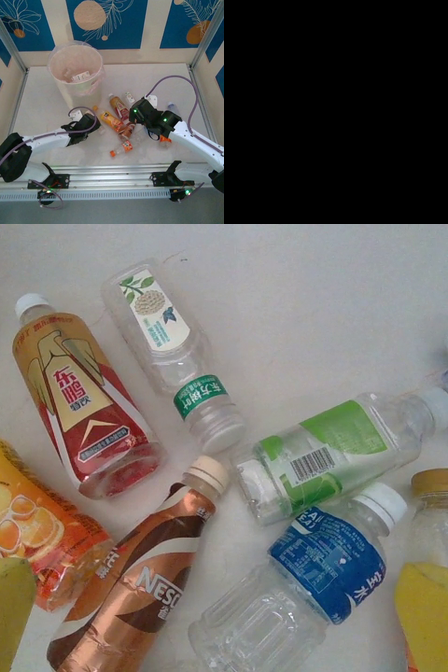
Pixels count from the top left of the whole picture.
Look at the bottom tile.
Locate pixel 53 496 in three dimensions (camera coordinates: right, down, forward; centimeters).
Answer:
(-12.0, 3.4, 25.2)

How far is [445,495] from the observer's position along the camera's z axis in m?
0.247

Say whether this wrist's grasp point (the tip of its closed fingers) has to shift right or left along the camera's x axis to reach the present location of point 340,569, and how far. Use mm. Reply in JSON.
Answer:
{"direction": "right", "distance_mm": 69}

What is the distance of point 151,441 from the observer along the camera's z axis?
0.249m

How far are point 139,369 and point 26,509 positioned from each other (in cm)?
15.3

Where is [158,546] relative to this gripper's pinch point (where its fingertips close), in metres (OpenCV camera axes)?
(-0.040, 0.029, 0.140)

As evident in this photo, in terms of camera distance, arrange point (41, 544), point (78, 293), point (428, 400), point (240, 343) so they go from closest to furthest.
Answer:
point (41, 544)
point (428, 400)
point (240, 343)
point (78, 293)

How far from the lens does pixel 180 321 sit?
27.1cm

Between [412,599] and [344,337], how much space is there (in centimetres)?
27.7

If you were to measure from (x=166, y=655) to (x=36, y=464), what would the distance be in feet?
0.607

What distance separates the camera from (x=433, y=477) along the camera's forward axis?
0.826 feet

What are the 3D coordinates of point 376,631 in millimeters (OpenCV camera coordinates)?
(106, 128, 258)

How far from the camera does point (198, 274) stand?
351mm

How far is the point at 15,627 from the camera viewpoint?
0.085 m

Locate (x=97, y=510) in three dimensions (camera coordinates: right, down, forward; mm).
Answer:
(-102, 51, 292)

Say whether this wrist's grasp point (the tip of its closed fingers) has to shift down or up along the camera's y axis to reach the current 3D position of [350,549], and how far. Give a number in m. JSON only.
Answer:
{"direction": "down", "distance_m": 0.025}

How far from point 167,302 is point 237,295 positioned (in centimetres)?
9.2

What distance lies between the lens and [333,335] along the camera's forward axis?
32.6 centimetres

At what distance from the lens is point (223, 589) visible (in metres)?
0.270

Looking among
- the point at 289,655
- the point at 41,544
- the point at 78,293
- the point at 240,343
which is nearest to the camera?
the point at 289,655

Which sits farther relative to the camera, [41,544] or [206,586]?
[206,586]

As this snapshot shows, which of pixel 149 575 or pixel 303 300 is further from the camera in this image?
pixel 303 300

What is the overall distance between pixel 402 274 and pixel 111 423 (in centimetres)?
29.5

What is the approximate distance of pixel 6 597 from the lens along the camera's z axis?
0.266 feet

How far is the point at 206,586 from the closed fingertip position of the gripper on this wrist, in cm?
19.0

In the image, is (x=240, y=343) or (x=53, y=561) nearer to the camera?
(x=53, y=561)
